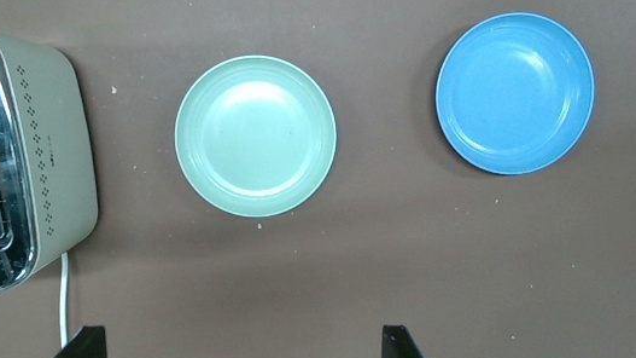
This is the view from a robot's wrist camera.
1. sideways and vertical correction to aim the gripper at the toaster? Report lengths in inches.
9.0in to the left; 4.2in up
2. What's the distance to the toaster from the camera position? Report lengths in inches.
17.2in
